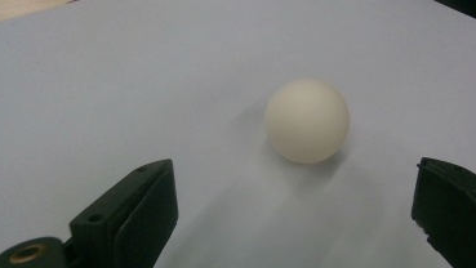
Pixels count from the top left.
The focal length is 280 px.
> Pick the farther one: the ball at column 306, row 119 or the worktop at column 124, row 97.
worktop
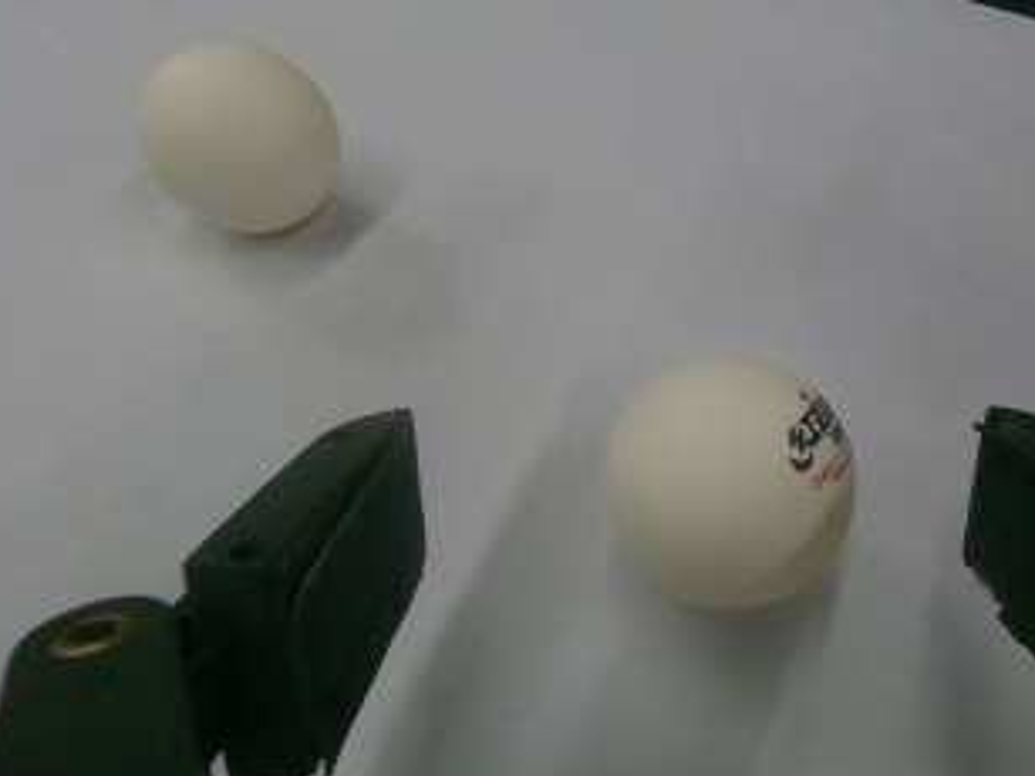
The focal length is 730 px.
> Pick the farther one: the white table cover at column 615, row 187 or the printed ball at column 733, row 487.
white table cover
